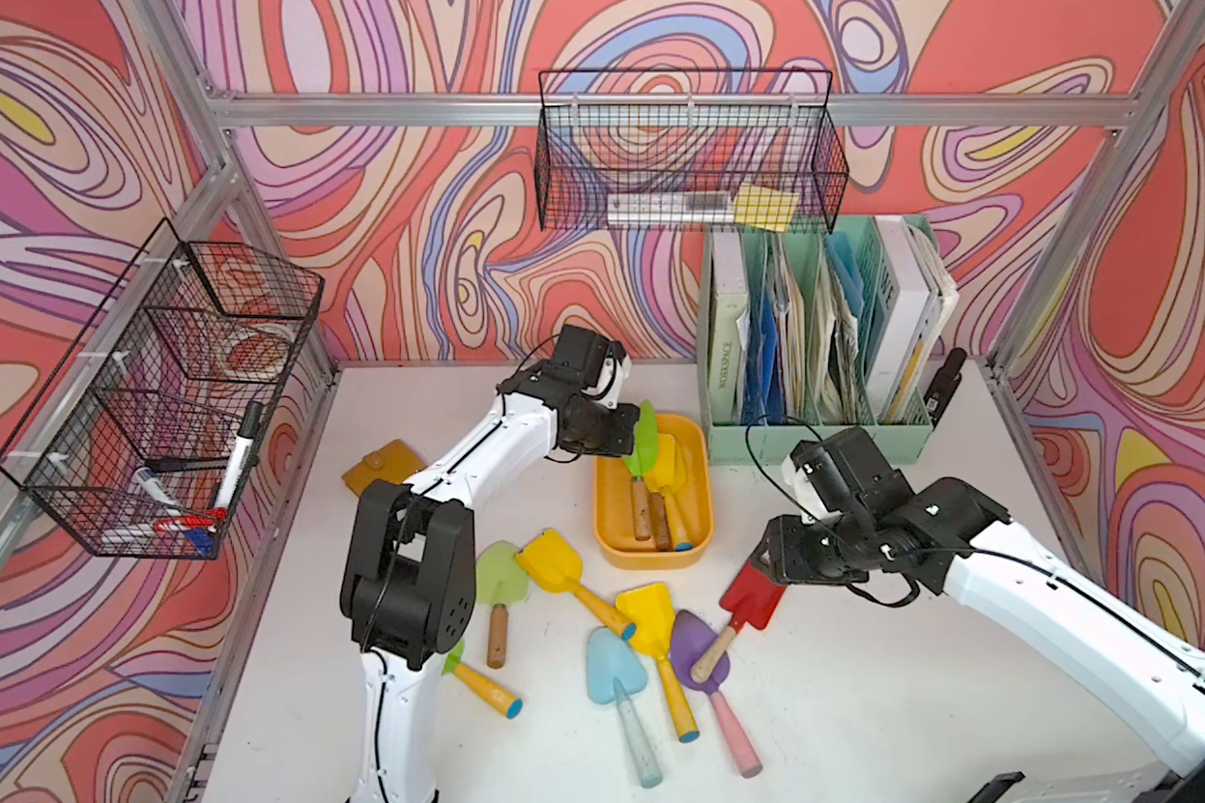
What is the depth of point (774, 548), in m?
0.72
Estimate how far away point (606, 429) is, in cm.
86.6
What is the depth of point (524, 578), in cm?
96.3
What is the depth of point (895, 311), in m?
0.97
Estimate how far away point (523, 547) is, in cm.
99.4
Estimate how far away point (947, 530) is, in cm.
53.5
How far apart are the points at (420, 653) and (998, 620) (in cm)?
44.1
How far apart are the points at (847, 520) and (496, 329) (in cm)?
76.1
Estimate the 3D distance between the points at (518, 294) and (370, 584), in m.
0.69
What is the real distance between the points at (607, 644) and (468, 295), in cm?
60.8
